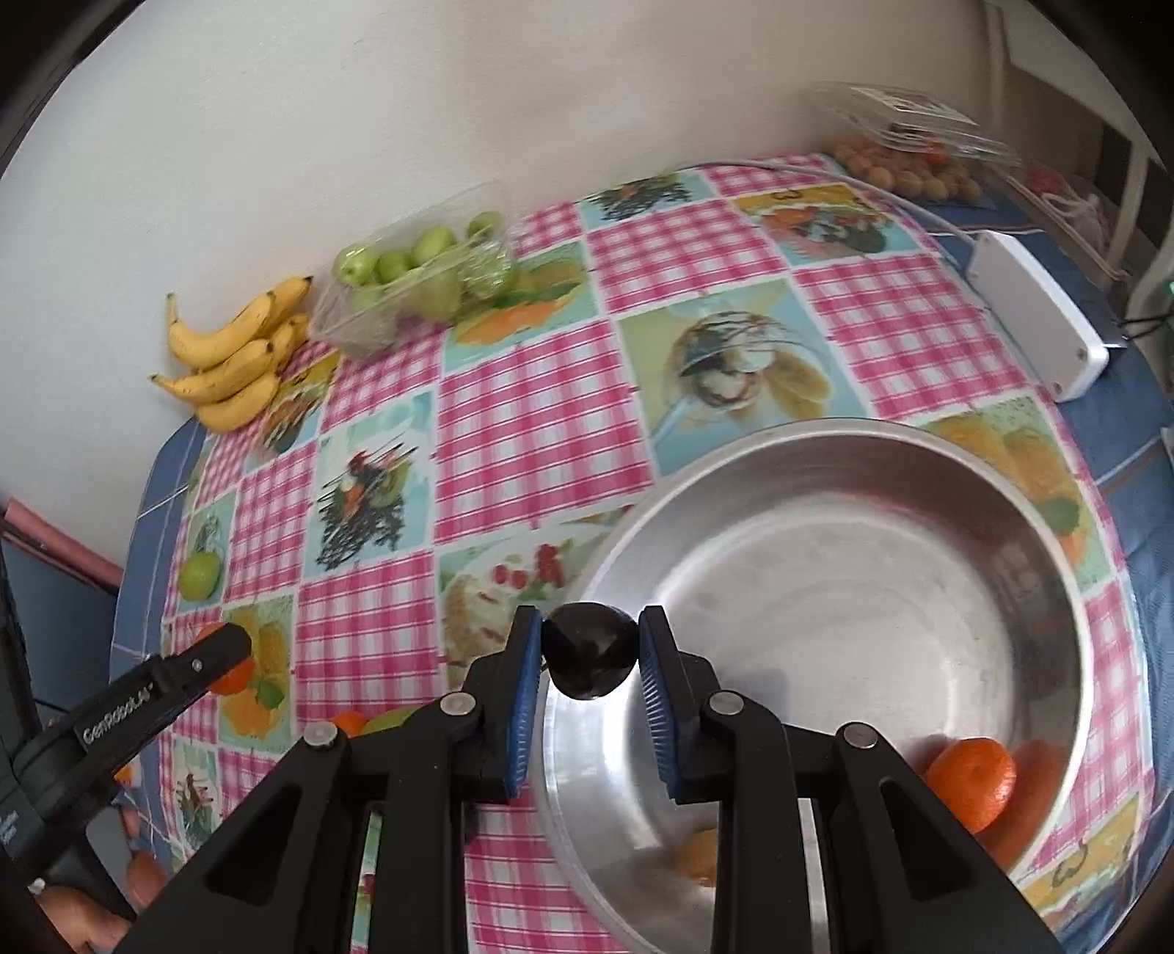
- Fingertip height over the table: 6.0 cm
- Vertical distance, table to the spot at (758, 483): 1.9 cm
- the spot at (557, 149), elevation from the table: 5.3 cm
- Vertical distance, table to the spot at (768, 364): 0.0 cm
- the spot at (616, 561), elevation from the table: 3.0 cm
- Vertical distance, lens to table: 18.7 cm
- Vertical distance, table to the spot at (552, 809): 3.2 cm
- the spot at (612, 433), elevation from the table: 0.0 cm
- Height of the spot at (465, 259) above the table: 5.2 cm
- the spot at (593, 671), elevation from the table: 7.4 cm
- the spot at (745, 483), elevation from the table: 2.2 cm
